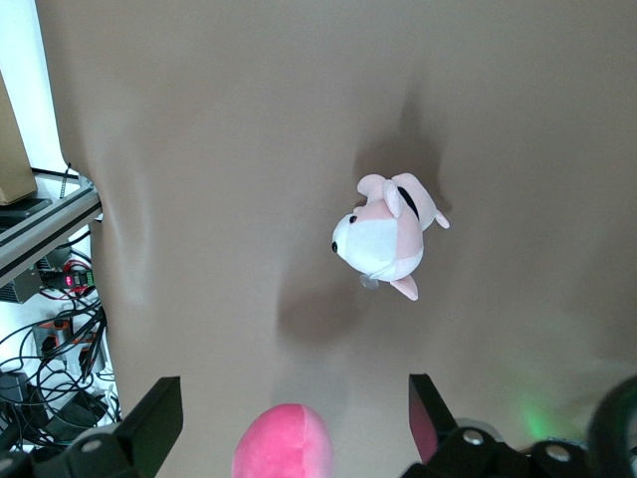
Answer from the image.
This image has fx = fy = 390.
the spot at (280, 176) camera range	0.598 m.
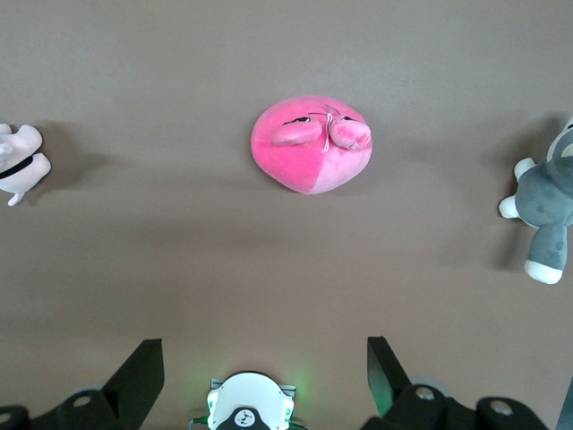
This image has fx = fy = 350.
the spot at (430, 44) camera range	0.572 m.
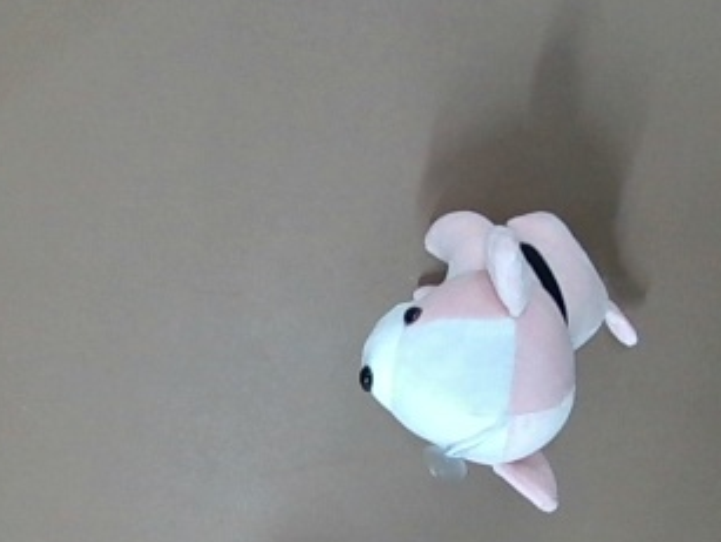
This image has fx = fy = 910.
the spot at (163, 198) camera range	0.605 m.
